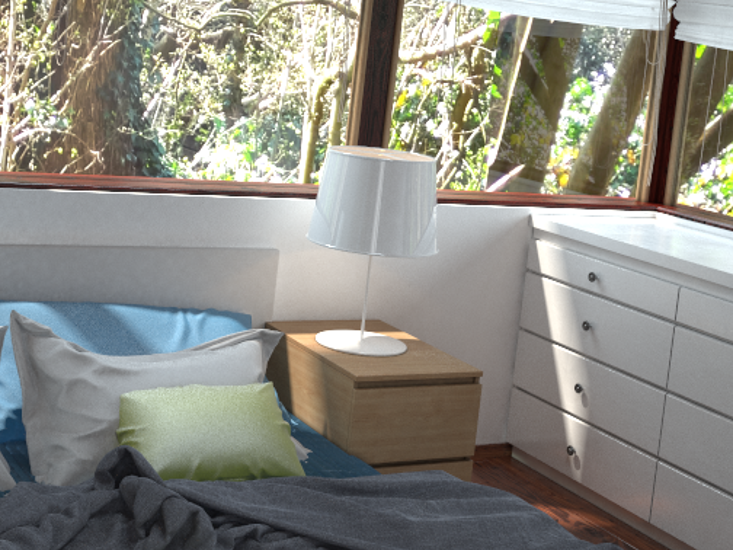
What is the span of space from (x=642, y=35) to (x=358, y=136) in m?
1.28

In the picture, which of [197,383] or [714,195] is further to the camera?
[714,195]

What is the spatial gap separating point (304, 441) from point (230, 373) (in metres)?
0.36

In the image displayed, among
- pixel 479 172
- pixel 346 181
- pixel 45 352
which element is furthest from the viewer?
pixel 479 172

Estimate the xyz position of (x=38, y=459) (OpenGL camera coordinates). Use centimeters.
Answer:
(-80, -44, -317)

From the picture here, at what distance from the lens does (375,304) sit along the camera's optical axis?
431cm

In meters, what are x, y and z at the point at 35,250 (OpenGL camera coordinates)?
(-0.95, 0.07, -3.64)

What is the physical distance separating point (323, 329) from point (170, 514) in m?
1.57

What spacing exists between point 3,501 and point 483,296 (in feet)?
7.48

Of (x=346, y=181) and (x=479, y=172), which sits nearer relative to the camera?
(x=346, y=181)

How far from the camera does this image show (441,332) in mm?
4465

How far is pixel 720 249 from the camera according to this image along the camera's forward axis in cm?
422

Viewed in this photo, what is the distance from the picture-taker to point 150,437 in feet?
10.2

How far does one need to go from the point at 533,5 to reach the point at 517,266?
937mm

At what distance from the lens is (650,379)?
4.04 metres

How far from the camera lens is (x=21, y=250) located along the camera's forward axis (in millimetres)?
3621

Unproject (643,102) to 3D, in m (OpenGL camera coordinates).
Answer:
(1.07, 0.67, -4.89)

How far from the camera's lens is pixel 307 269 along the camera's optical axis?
13.6 ft

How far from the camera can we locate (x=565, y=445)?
4.40m

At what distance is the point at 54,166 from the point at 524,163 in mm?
1755

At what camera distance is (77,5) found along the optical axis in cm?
371

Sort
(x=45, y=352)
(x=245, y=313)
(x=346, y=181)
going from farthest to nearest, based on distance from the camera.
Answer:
1. (x=245, y=313)
2. (x=346, y=181)
3. (x=45, y=352)

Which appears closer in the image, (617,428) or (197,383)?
(197,383)
